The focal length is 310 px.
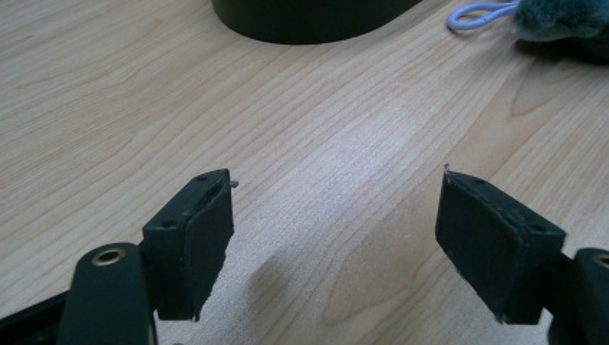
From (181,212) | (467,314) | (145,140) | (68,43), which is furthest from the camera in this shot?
(68,43)

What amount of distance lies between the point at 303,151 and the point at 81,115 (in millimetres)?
129

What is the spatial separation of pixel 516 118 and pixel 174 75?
18.5 cm

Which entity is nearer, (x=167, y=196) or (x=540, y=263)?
(x=540, y=263)

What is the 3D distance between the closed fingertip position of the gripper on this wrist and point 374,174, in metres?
0.032

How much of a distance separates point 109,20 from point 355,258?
24.4 centimetres

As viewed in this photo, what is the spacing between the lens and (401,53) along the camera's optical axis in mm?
180

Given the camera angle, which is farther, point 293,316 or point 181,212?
point 293,316

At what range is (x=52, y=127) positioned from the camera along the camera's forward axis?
0.557 feet

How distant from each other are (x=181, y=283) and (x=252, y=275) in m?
0.052

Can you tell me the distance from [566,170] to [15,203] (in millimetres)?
245

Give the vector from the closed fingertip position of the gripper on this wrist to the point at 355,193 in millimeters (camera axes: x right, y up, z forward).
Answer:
(12, -1, 19)

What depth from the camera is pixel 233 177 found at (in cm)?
14.2

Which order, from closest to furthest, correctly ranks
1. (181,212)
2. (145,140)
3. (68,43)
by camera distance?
1. (181,212)
2. (145,140)
3. (68,43)

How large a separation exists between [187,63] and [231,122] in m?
0.062

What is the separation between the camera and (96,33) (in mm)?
219

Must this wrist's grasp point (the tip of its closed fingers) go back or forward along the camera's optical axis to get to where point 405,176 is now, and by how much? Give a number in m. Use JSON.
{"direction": "forward", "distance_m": 0.021}

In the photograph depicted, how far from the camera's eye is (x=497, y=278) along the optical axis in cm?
7.0

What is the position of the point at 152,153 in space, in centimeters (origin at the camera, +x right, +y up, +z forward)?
(-7.5, 1.0, 15.4)

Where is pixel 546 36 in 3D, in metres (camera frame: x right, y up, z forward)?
(0.113, 0.063, 0.144)

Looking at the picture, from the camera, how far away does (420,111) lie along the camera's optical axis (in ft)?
0.506

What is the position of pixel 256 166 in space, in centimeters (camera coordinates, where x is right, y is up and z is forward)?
(-2.2, 0.3, 14.4)

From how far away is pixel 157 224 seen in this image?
0.066 metres

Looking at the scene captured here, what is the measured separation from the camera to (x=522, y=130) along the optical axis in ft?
0.469

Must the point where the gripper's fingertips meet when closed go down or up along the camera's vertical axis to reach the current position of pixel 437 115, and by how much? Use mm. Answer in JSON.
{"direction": "up", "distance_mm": 35}

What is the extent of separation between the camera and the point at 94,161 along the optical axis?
0.504ft
